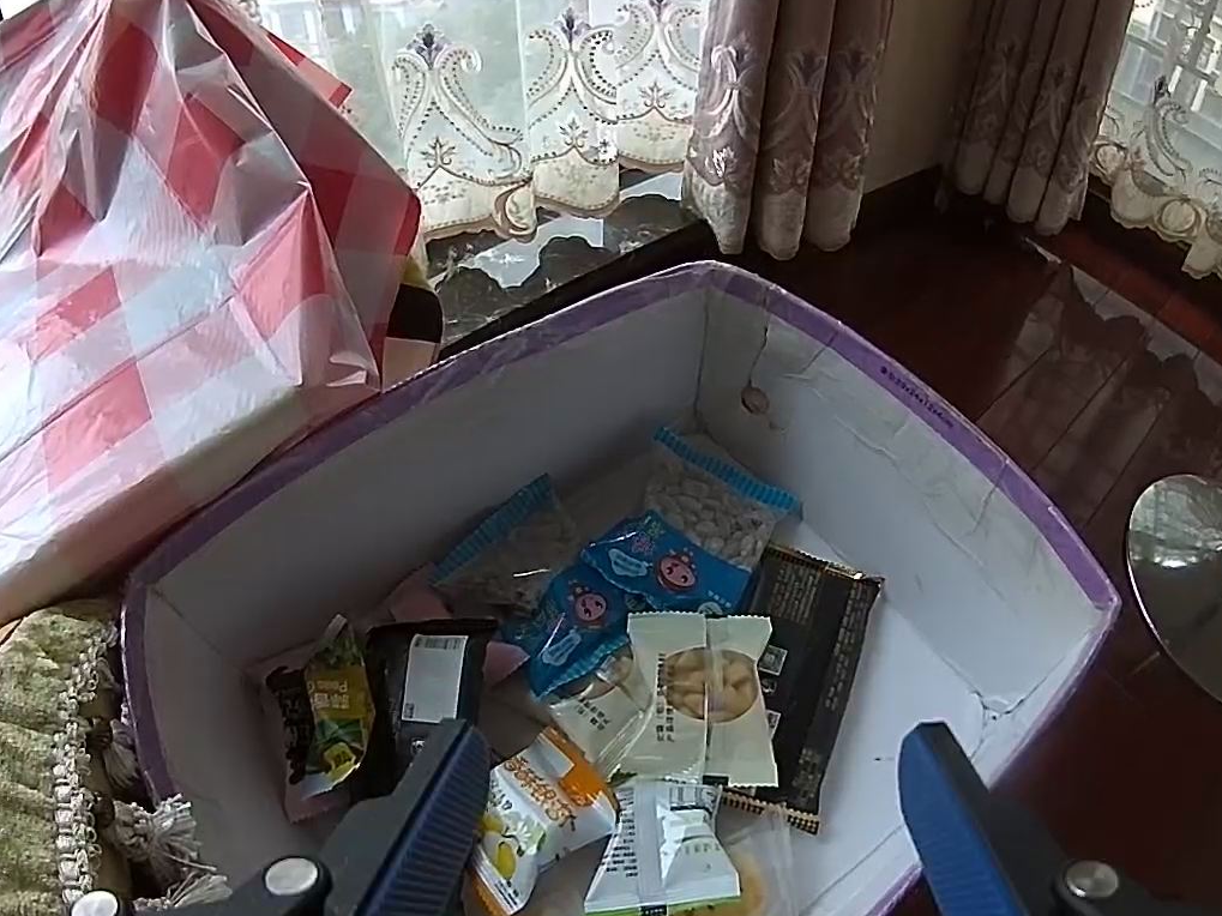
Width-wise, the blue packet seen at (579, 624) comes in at 5cm.
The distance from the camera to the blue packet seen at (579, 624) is 32cm.
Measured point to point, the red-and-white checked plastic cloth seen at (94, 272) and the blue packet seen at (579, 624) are 34cm apart.
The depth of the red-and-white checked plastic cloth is 29cm.
